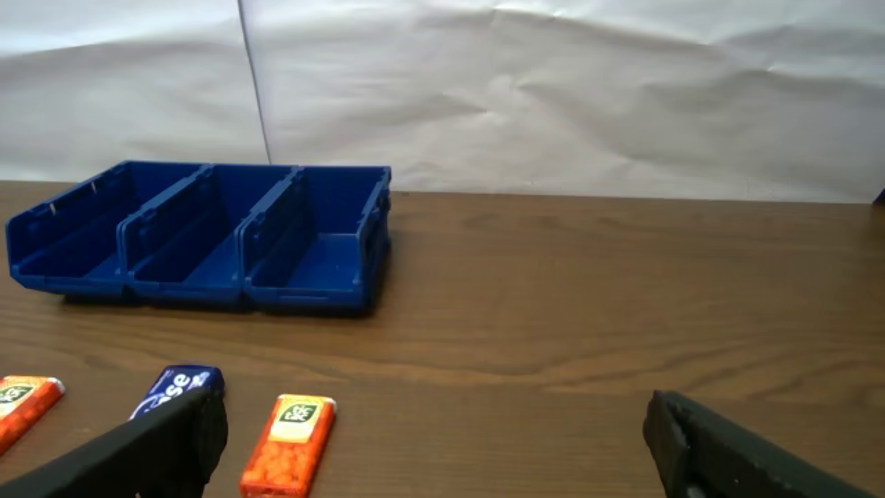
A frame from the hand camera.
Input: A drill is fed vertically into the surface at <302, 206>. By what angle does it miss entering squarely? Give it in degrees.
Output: 90 degrees
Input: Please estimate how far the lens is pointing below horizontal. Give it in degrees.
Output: 30 degrees
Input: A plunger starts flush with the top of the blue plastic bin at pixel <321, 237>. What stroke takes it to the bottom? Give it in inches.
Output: 3.1 inches
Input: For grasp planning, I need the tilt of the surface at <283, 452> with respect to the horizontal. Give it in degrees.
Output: 7 degrees
